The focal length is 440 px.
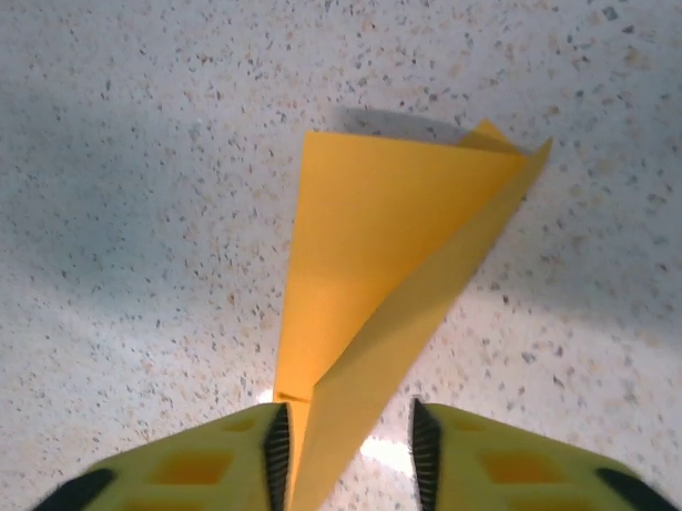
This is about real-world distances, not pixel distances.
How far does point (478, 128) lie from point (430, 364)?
8.7cm

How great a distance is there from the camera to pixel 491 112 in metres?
0.151

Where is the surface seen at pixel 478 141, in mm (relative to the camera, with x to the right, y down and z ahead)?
(48, -40, 152)

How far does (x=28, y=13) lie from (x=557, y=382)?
0.325 metres

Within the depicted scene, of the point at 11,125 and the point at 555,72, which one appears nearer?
the point at 555,72

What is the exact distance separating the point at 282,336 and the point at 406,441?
6.6 cm

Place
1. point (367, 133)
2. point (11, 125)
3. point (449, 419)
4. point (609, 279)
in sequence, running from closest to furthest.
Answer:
point (449, 419) < point (609, 279) < point (367, 133) < point (11, 125)

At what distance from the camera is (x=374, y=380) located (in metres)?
0.166

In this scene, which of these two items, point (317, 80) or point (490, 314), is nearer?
point (490, 314)

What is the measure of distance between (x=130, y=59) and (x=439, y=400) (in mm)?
216

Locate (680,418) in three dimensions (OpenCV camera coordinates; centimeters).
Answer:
(10.4, 5.0, 13.0)

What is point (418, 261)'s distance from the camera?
0.521ft

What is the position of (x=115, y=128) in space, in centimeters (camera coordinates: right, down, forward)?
(-11.5, -6.5, 22.3)

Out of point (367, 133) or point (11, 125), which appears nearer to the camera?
point (367, 133)

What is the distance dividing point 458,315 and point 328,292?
0.051 m

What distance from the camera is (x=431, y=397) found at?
161 mm

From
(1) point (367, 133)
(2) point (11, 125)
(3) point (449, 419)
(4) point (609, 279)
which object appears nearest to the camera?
(3) point (449, 419)

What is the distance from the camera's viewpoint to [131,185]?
21.9 centimetres

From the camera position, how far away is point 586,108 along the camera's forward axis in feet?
0.456

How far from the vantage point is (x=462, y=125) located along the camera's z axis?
0.155m

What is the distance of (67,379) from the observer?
0.243 m

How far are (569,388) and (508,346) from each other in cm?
2.3

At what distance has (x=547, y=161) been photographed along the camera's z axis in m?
0.144
